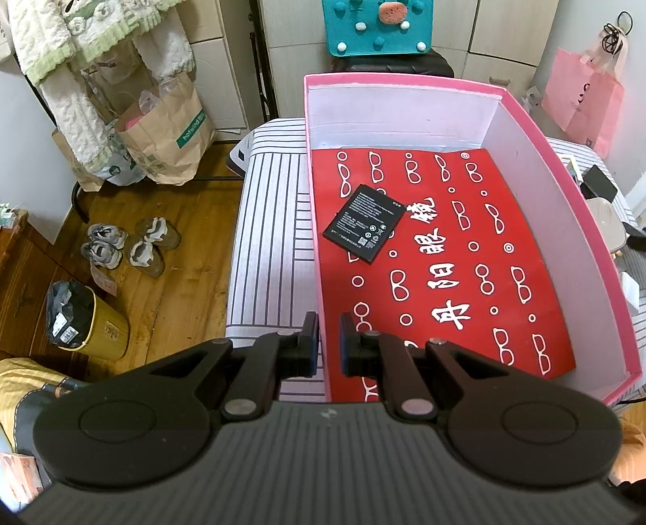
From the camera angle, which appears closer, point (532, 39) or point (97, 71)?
point (532, 39)

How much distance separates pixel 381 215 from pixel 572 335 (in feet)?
0.676

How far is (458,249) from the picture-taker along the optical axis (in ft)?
0.816

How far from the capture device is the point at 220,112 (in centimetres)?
116.3

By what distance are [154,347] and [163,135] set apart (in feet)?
2.334

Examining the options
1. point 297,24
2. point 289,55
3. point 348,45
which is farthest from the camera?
point 289,55

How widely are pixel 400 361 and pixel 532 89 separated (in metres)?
1.337

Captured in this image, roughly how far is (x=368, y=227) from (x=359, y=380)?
0.423 feet

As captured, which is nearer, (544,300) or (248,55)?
(544,300)

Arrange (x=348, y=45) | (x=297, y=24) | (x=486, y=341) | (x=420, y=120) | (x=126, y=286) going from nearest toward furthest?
(x=486, y=341), (x=420, y=120), (x=348, y=45), (x=297, y=24), (x=126, y=286)

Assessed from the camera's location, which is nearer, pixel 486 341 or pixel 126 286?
pixel 486 341

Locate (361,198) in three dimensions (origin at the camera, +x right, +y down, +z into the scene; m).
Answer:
(0.033, -0.046, 0.273)

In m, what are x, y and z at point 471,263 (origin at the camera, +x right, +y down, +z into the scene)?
(0.127, 0.012, 0.241)

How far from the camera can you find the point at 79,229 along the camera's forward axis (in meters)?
1.110

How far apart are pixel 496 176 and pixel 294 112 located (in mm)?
974

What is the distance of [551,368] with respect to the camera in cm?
17.9

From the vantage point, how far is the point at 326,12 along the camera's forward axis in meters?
0.594

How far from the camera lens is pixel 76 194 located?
1044 millimetres

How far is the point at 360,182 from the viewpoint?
0.947 ft

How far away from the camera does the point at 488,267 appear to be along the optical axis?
23.6cm

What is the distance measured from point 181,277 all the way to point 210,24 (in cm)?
94.0

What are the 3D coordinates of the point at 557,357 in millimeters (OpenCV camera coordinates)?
(190, 89, 181)

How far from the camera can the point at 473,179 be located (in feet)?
0.933
